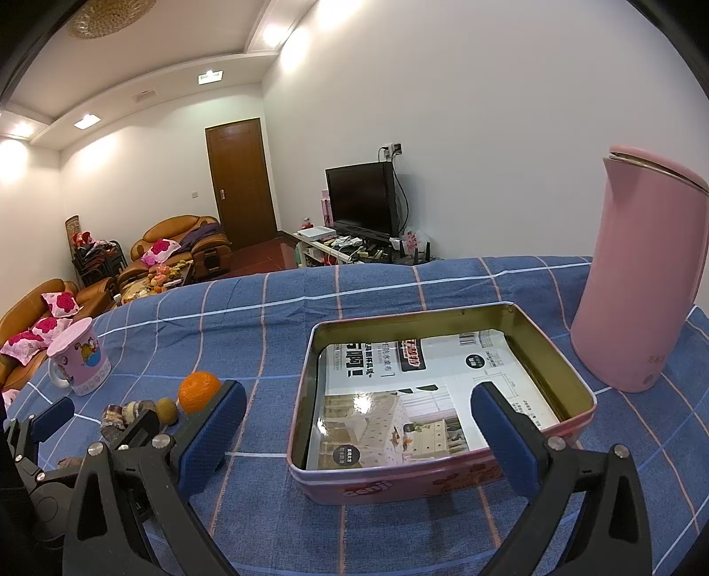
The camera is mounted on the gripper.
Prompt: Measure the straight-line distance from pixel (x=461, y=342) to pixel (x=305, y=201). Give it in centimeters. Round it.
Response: 308 cm

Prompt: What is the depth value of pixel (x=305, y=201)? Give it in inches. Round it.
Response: 118 in

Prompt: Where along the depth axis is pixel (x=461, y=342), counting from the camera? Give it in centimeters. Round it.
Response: 26 cm

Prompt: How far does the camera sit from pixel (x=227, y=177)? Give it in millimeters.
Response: 3539 mm

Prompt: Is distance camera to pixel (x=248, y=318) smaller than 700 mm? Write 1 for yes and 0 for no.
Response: 1

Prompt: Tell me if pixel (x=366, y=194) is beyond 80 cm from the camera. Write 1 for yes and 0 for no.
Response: 1

